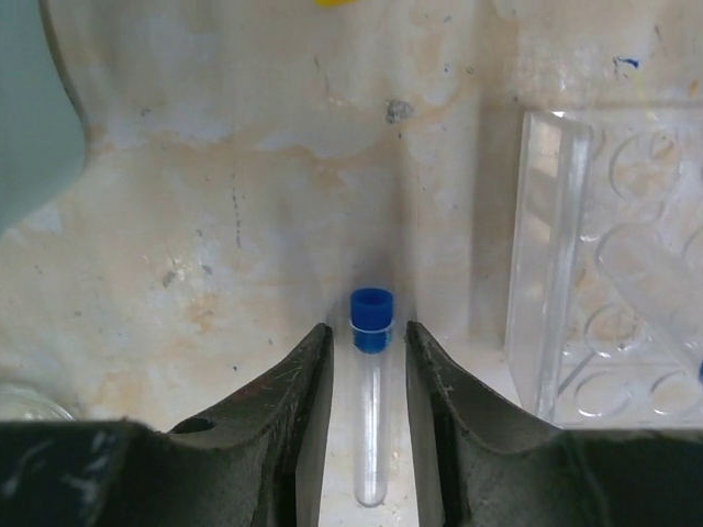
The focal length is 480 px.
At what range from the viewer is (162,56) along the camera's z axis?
4.90 inches

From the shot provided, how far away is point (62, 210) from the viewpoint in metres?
0.144

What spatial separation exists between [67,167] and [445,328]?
0.369 feet

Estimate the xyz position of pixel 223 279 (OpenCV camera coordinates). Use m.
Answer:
(-0.039, 0.005, 0.148)

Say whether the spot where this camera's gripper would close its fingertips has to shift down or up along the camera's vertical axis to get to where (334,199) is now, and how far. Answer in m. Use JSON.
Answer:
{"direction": "up", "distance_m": 0.040}

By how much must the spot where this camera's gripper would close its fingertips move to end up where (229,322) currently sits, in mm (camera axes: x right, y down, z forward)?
(-45, -3, 6)

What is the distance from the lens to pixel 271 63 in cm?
12.2

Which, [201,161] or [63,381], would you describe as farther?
[63,381]

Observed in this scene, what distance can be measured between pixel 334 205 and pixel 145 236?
0.190 feet

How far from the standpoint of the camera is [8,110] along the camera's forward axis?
0.333 feet

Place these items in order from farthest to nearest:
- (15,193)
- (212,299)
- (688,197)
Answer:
(212,299)
(688,197)
(15,193)

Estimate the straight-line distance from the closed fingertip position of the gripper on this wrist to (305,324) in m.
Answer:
0.021

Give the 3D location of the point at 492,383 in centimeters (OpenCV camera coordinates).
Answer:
(4.7, 4.0, 15.4)

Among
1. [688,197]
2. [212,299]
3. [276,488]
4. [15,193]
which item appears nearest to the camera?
[276,488]

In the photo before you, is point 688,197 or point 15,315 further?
point 15,315

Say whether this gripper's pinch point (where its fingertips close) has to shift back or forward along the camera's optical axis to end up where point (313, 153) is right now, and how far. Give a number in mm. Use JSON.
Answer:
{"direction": "back", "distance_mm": 18}

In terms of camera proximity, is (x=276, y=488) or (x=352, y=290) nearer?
(x=276, y=488)

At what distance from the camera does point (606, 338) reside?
0.472ft

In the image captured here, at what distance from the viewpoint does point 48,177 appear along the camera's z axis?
114mm

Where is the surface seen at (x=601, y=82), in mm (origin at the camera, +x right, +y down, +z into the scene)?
(63, -46, 116)

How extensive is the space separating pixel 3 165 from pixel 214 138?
1.89 inches

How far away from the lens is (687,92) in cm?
11.5

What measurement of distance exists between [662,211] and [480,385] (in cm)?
8.0

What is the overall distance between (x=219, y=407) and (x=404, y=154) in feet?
0.261

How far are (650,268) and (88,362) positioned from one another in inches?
7.14

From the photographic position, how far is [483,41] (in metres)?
0.115

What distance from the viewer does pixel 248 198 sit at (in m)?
0.137
